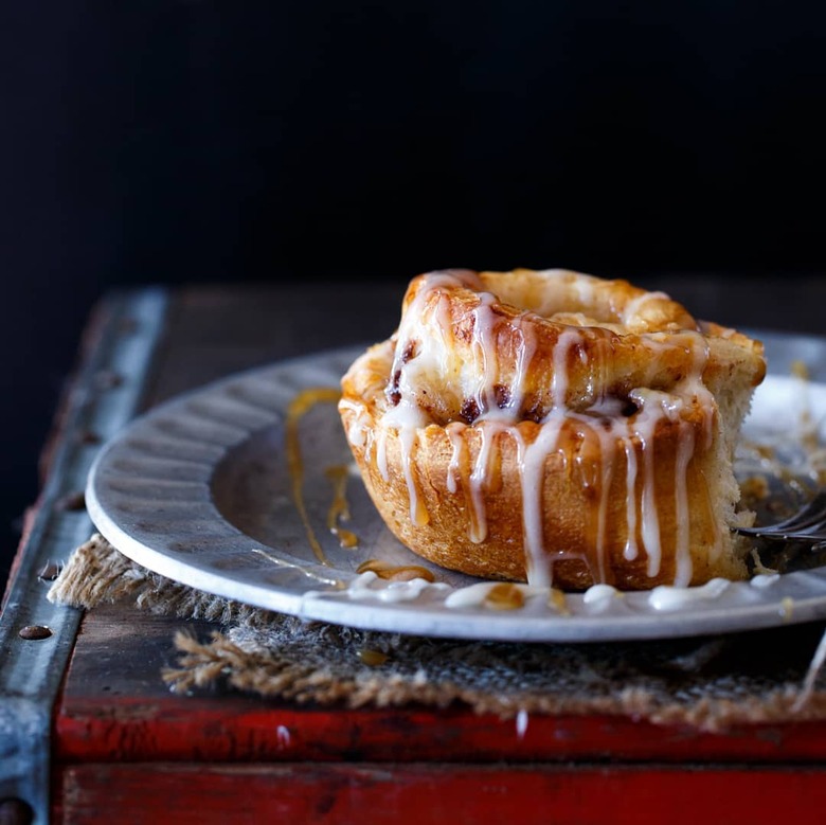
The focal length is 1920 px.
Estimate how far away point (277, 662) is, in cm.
34.9
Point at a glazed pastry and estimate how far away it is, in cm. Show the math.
Position in the image: (555, 431)
Opposite edges: (342, 387), (730, 466)
Size in the image = sqrt((730 - 342)**2 + (466 - 387)**2) = 396 px
Real size ~ 7.7 cm
Depth = focal length * real size / size in the image = 1920 * 7.7 / 396 = 37.3 cm
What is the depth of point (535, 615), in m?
0.33
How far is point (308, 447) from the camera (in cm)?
46.5
